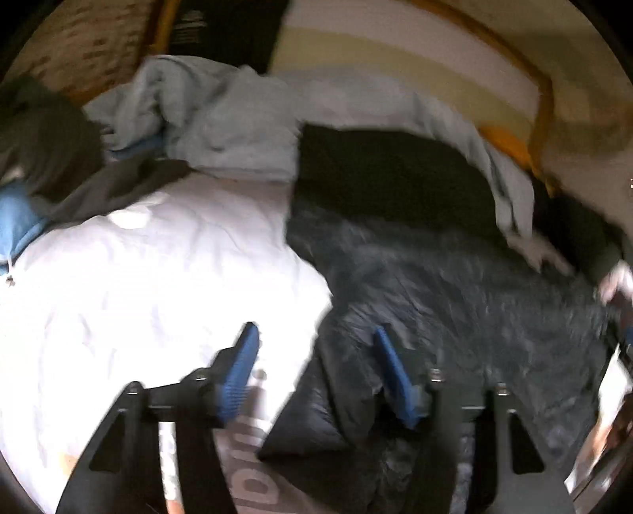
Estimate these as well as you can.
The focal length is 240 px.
the white bed sheet near (158, 277) or point (305, 424) in front: Point (305, 424)
the jacket near (455, 300) ↔ the white bed sheet near (158, 277) distance: 30.2cm
the jacket near (455, 300) distance to camera: 23.0cm
